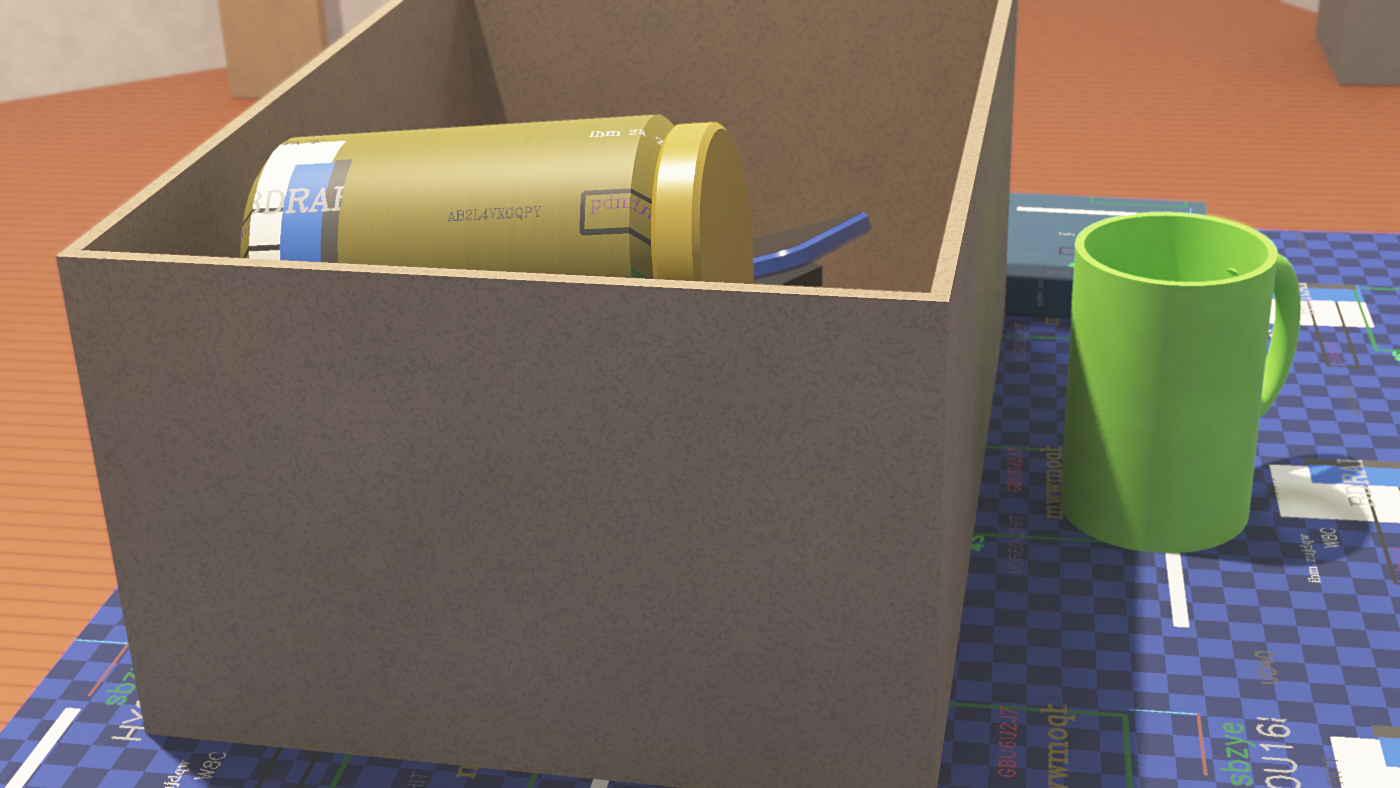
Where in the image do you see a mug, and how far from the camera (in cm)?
(1171, 377), 69.4 cm

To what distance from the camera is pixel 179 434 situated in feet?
1.918

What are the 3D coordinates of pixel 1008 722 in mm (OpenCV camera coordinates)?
(101, 107, 632)

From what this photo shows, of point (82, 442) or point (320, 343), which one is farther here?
point (82, 442)

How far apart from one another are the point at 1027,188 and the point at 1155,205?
2116 millimetres

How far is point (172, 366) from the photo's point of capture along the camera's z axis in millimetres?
574

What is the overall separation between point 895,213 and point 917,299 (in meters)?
0.395

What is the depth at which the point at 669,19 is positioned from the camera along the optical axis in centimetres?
88.8

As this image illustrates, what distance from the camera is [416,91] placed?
84.5 centimetres

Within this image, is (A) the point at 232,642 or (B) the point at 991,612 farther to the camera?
(B) the point at 991,612

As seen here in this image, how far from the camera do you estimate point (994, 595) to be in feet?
2.302

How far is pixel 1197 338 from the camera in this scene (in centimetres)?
68.6

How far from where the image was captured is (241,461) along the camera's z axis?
58.5 centimetres

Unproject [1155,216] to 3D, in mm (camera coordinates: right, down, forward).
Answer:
(174, -68, 739)

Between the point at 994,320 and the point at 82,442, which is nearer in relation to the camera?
the point at 994,320

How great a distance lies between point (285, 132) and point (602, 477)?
0.227m

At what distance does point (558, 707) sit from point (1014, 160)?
2701 mm

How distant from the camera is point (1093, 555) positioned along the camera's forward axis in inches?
28.54
